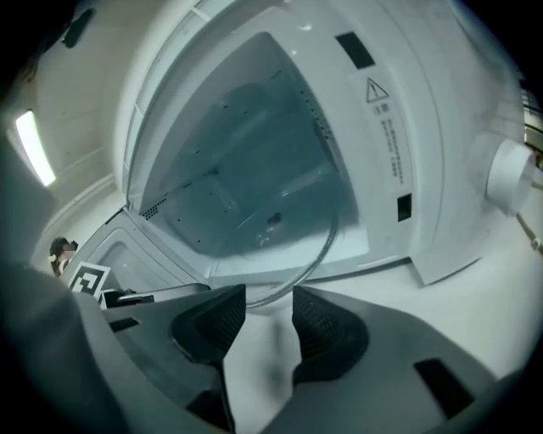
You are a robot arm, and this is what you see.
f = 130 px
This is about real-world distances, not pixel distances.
Input: If I drew a straight line from point x=384, y=248 to point x=350, y=241, how long would it be?
Output: 34 mm
Input: Which one's nearer, point x=384, y=248 or point x=376, y=269?
Output: Point x=384, y=248
Input: Point x=325, y=272 and point x=168, y=250: which of them is farther from the lens?
Output: Point x=168, y=250
